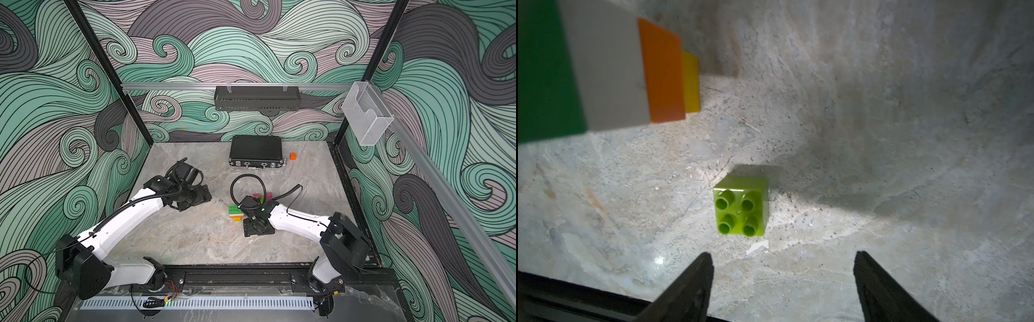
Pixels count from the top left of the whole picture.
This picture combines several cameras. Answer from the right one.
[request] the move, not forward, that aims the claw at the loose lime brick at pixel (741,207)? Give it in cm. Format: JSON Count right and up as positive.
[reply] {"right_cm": -2.5, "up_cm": 1.4}
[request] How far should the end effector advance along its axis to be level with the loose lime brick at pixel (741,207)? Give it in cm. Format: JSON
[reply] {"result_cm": 2.4}
